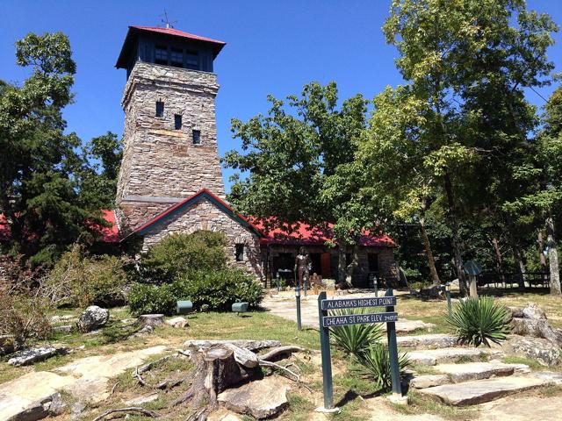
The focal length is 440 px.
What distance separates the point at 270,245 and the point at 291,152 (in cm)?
560

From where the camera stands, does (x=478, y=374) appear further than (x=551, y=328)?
No

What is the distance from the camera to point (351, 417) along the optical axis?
578 cm

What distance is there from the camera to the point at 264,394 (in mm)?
6289

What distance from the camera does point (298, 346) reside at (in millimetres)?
8320

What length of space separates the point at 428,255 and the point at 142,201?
15131mm

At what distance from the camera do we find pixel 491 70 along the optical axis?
19.0 m

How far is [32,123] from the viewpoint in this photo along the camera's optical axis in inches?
698

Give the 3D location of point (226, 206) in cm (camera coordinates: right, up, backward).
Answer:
(-276, 20, -2231)

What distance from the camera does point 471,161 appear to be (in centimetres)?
1805

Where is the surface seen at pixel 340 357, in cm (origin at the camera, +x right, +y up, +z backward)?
(104, -259, -782)

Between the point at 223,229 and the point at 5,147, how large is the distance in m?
9.83

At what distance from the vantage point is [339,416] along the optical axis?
19.2 ft

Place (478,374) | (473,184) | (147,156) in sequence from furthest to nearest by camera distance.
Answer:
(147,156)
(473,184)
(478,374)

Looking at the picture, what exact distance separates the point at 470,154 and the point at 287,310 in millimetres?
8630

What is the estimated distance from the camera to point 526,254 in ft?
116

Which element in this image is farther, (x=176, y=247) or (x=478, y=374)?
(x=176, y=247)

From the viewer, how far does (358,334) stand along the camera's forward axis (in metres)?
7.89

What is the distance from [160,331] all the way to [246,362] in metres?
3.96

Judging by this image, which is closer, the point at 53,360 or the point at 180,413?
the point at 180,413

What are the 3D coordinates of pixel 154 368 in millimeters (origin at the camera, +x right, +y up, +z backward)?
(-2059, -2590, -7250)

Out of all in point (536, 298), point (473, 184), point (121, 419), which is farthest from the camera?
point (473, 184)

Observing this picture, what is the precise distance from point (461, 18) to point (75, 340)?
640 inches
